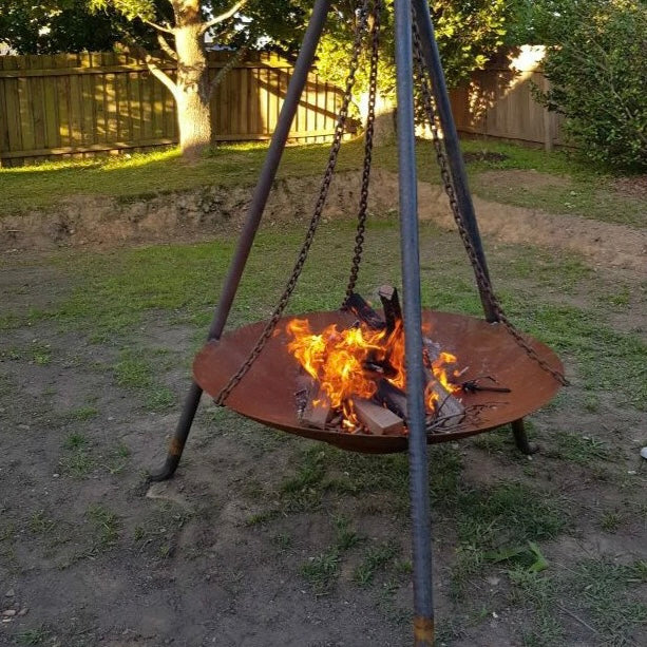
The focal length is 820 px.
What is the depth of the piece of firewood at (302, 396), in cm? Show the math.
Edges: (306, 374), (300, 420)
True size ≈ 20.3 cm
Size in the image = √((306 - 300)² + (420 - 374)²) = 46 px
Depth = focal length · true size / size in the image = 820 · 20.3 / 46 = 361.9 cm
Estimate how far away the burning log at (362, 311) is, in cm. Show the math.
Edges: (349, 296), (382, 329)
True size ≈ 22.1 cm
Size in the image = √((382 - 349)² + (329 - 296)²) = 47 px
Depth = focal length · true size / size in the image = 820 · 22.1 / 47 = 385.6 cm
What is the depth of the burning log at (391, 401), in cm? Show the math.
Edges: (380, 379), (405, 420)
True size ≈ 19.4 cm
Size in the image = √((405 - 380)² + (420 - 379)²) = 48 px
Depth = focal length · true size / size in the image = 820 · 19.4 / 48 = 331.4 cm
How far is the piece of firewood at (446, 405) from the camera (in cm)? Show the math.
Edges: (435, 379), (448, 426)
True size ≈ 19.2 cm
Size in the image = √((448 - 435)² + (426 - 379)²) = 49 px
Depth = focal length · true size / size in the image = 820 · 19.2 / 49 = 321.3 cm
